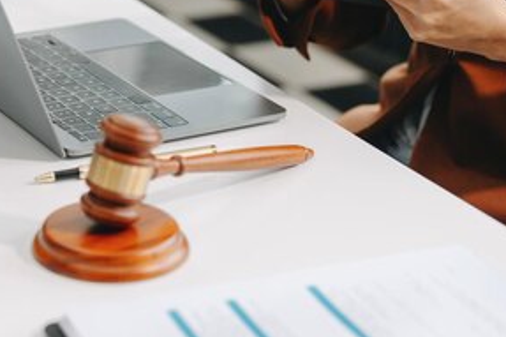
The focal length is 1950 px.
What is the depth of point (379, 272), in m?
1.252
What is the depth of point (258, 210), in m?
1.361
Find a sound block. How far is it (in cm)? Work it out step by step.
Pixel: (110, 246)
Endpoints: (34, 244), (186, 247)
Size in pixels = √((186 − 34)² + (247 − 244)²) = 152 px
Physical size ≈ 9.9 cm
Distance from the camera = focal length × physical size ÷ size in pixels = 1950 × 9.9 ÷ 152 = 127.0 cm
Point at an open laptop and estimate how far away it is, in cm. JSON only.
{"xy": [41, 60], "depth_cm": 162.3}
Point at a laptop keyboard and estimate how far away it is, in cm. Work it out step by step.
Pixel: (85, 90)
Endpoints: (20, 44), (186, 124)
Size in pixels = √((186 − 20)² + (124 − 44)²) = 184 px
Physical size ≈ 14.6 cm
Distance from the camera = focal length × physical size ÷ size in pixels = 1950 × 14.6 ÷ 184 = 154.7 cm
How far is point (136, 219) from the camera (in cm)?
129.2
